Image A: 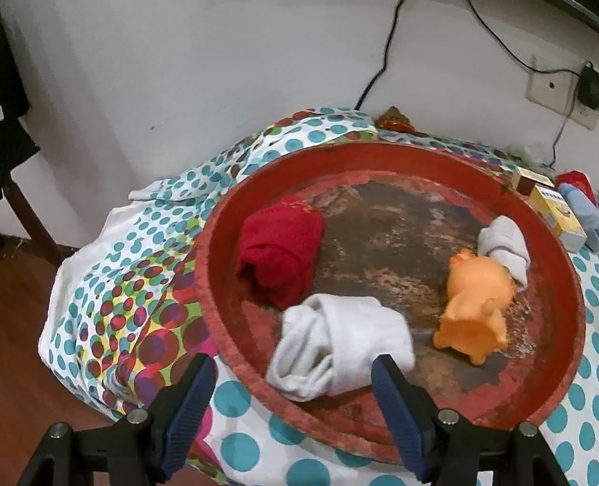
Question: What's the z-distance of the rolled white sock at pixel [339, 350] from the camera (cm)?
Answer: 13.0cm.

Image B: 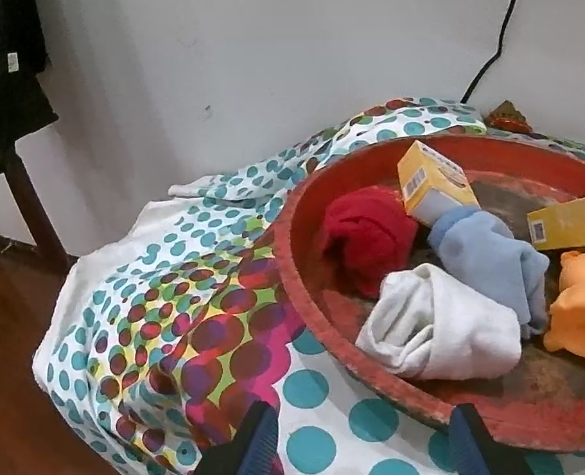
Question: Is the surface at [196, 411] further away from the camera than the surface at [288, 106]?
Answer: Nope.

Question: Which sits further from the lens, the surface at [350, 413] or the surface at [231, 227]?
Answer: The surface at [231, 227].

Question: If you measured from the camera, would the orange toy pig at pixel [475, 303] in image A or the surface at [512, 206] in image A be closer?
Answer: The orange toy pig at pixel [475, 303] in image A.

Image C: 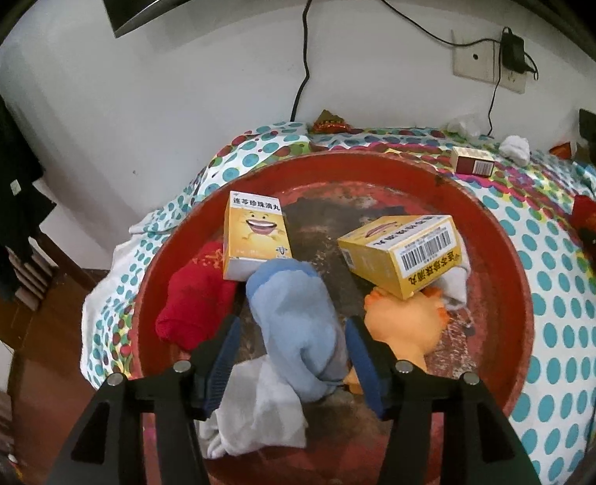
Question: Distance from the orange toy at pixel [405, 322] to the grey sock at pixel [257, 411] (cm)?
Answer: 9.3cm.

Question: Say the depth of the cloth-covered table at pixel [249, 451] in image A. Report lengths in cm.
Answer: 13.3cm.

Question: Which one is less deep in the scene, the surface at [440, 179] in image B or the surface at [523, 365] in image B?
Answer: The surface at [523, 365] in image B.

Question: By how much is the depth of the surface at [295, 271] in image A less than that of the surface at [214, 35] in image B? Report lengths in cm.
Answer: 42.4cm.

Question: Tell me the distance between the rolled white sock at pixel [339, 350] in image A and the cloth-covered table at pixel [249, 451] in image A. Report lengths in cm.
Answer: 8.1cm.

